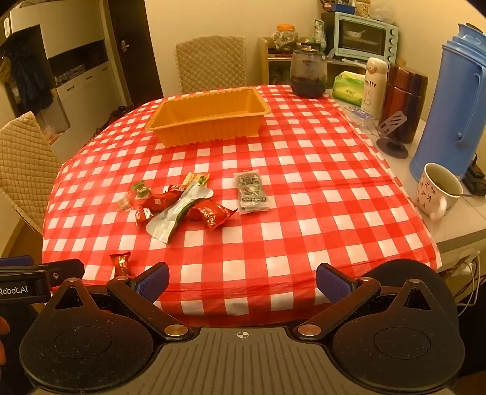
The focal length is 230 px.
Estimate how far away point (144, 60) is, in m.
2.498
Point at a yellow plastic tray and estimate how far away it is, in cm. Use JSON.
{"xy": [194, 108], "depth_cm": 59.4}
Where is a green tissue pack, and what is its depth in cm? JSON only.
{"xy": [348, 87], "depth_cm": 62.9}
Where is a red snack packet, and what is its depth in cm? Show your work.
Location: (206, 211)
Edges: (206, 225), (215, 203)
Span in the image = √((215 − 206)² + (225 − 203)²) = 24 px
Actual span ≈ 3.4 cm
Distance = focal length × actual span ÷ span in the image = 230 × 3.4 ÷ 24 = 32.6 cm
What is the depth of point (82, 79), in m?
1.835
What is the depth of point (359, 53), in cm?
100.6
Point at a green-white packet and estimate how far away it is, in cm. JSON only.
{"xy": [161, 228], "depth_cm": 32.3}
